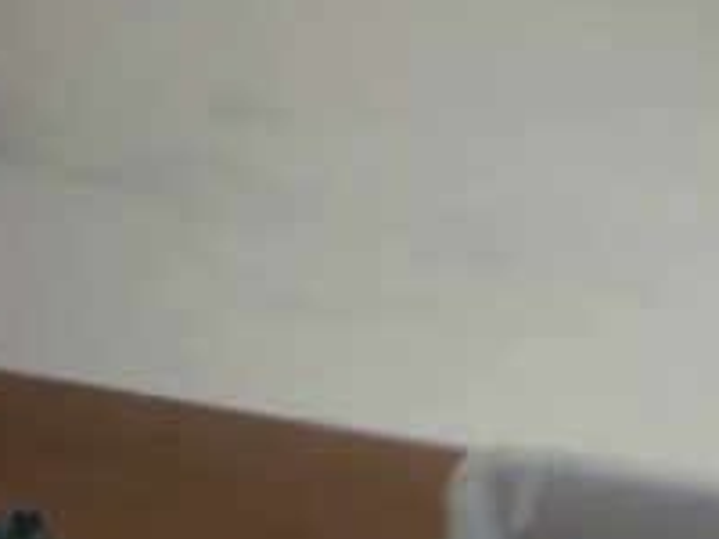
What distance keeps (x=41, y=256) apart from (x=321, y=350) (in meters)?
0.15

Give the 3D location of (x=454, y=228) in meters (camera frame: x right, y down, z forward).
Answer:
(0.054, -0.023, 0.651)

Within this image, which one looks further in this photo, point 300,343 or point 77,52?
point 300,343

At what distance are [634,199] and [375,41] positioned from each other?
6.58 inches

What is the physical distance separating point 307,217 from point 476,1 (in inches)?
5.79

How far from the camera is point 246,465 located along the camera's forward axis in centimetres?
64.3

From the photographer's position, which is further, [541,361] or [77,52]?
[541,361]

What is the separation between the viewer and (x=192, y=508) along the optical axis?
1.957 feet

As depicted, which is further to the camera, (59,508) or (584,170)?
(584,170)

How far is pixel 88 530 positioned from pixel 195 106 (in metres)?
0.21

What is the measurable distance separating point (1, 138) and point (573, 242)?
0.981 ft

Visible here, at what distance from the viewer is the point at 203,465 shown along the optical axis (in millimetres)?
635

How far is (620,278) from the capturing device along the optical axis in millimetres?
660

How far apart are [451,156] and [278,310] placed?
0.13m

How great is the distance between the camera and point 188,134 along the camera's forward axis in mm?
637

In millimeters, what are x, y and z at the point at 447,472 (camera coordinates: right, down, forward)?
(52, 113, 671)

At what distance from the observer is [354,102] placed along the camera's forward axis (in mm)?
628

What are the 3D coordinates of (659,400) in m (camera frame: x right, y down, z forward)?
(0.178, 0.079, 0.686)

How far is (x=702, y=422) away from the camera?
69.2 cm

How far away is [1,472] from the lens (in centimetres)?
59.9

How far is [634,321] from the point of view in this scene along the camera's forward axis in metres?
0.67
